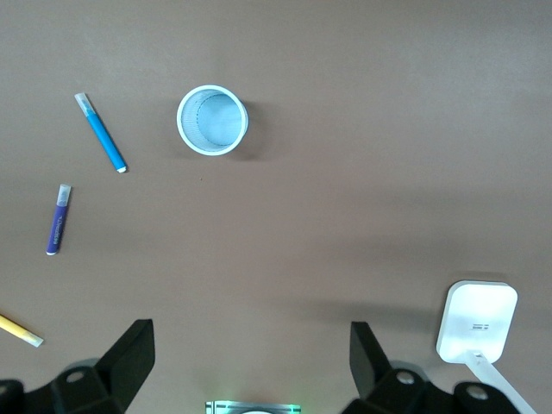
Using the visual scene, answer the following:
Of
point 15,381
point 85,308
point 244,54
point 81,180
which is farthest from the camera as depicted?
point 85,308

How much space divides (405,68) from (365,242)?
28.7cm

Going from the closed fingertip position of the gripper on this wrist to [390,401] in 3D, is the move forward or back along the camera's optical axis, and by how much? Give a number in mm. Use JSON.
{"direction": "back", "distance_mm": 70}

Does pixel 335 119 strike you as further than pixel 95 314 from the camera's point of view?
No

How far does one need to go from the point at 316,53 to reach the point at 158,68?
244mm

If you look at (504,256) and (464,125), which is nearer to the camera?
(464,125)

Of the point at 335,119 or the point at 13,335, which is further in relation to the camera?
the point at 13,335

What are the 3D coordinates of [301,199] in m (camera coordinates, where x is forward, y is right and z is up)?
(0.562, 0.039, 0.015)

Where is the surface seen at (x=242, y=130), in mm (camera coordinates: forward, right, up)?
(436, -46, 101)

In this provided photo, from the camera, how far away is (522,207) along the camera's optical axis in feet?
1.84

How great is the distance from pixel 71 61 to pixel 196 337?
51.6 centimetres

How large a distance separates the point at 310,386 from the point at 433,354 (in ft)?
0.81

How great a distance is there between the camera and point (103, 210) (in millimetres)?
571

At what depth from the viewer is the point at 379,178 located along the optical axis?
0.55 m

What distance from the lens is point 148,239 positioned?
0.58 metres

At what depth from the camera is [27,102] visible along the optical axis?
524mm

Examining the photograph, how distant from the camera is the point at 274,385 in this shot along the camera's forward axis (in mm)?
663

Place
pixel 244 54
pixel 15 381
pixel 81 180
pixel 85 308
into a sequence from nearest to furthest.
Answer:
pixel 15 381 → pixel 244 54 → pixel 81 180 → pixel 85 308

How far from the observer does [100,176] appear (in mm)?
555

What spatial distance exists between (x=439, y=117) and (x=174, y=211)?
45.9 cm

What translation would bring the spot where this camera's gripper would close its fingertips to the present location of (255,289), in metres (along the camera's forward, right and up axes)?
(0.443, -0.030, -0.087)

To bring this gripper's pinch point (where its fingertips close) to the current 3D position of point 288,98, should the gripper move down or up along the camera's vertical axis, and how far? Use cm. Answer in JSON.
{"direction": "up", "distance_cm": 23.0}

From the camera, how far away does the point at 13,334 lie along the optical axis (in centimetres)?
63.5

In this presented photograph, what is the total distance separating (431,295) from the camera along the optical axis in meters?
0.61

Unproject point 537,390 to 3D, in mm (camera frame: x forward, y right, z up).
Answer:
(661, 517, -363)

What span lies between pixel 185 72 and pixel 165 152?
130 mm

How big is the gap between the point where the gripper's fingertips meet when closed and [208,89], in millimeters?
343
